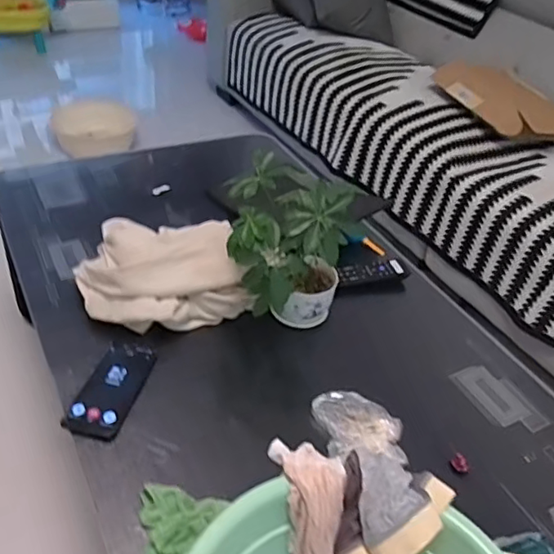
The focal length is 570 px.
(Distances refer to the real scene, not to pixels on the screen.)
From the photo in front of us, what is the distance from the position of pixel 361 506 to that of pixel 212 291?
1.456 feet

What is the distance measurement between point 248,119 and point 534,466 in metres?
1.874

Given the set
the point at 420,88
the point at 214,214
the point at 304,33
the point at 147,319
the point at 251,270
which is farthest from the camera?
the point at 304,33

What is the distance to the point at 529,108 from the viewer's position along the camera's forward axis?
1.805m

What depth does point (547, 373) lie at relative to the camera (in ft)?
4.981

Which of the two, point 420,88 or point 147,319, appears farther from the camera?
point 420,88

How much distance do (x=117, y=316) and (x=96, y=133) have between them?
1542mm

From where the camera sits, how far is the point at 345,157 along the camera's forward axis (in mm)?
1891

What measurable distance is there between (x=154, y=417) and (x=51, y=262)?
15.26 inches

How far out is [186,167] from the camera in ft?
4.231

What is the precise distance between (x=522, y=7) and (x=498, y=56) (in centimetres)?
16.5

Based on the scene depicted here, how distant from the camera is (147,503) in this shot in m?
0.690

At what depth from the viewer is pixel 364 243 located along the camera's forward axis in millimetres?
1143

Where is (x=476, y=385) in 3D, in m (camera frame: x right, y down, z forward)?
(0.318, 0.173, 0.907)

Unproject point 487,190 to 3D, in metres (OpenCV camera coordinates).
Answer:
(0.572, -0.234, 1.547)

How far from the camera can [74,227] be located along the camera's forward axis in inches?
43.75

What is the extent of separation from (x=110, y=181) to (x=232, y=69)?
53.71 inches

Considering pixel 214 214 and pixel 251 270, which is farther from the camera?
pixel 214 214

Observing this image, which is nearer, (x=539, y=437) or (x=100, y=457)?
(x=100, y=457)

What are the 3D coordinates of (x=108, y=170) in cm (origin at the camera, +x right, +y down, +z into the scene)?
(-37.7, -23.8, 127.1)

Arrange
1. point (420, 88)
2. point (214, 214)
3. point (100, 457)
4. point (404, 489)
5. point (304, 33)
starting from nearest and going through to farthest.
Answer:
point (404, 489)
point (100, 457)
point (214, 214)
point (420, 88)
point (304, 33)

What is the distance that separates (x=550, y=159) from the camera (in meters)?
1.618

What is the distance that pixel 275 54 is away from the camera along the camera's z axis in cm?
220.1
